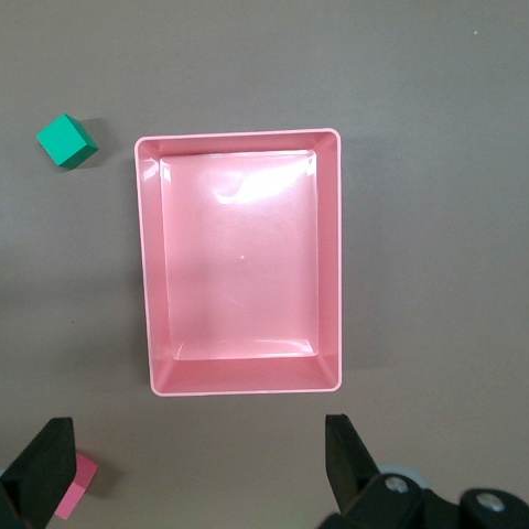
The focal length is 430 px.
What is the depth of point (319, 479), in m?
0.66
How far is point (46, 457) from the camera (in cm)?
12.6
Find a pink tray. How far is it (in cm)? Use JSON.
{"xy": [241, 208], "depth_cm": 60.1}
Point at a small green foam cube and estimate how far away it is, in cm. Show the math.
Pixel: (65, 140)
Endpoints: (50, 154), (84, 129)
Apparent span = sqrt((84 - 50)^2 + (154 - 129)^2) = 42 px
Real span: about 5.7 cm
Distance from the camera = focal length * real span / apparent span = 430 * 5.7 / 42 = 58.4 cm
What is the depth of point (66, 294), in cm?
63.1
